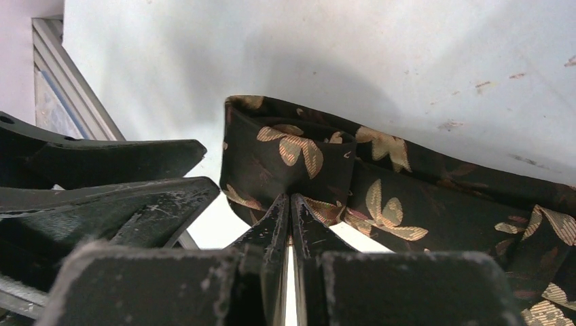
viewer distance to point (153, 204):
6 inches
viewer distance to point (517, 96):
4 inches
viewer distance to point (47, 177):
7 inches
viewer distance to point (39, 39):
15 inches
